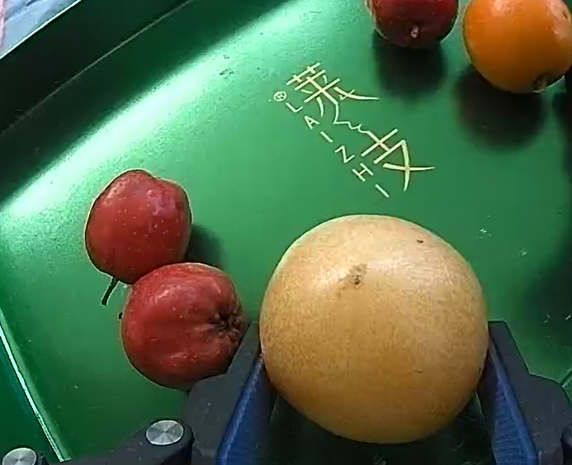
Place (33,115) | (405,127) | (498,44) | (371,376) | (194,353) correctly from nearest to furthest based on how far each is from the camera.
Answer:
(371,376) < (194,353) < (498,44) < (405,127) < (33,115)

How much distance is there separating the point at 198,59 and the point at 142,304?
0.362ft

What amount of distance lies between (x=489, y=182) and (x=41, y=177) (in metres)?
0.163

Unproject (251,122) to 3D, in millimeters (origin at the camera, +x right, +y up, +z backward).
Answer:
(-13, 38, -175)

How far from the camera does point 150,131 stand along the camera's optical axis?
0.181 metres

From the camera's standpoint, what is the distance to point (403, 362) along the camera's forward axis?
87 millimetres

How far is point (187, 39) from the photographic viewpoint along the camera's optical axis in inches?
7.82

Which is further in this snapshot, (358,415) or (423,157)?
(423,157)

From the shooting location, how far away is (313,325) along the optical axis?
9.2 cm

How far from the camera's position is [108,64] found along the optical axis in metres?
0.200

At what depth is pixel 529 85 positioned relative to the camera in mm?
146

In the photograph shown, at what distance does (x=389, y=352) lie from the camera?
0.088 m

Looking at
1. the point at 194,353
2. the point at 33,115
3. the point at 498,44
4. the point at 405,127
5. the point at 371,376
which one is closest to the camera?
the point at 371,376

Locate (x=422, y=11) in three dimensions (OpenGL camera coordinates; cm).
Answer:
(4.4, 7.5, -15.6)

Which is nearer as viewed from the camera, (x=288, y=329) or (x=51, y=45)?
(x=288, y=329)

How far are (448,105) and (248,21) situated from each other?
0.091 metres

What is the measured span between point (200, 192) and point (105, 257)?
42mm

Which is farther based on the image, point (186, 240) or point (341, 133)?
point (341, 133)

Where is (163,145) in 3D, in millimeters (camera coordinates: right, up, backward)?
(-45, 30, -177)

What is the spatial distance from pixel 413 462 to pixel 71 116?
0.176 meters

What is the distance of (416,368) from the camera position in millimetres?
87

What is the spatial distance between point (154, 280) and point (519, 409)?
3.51 inches

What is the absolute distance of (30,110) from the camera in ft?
0.644
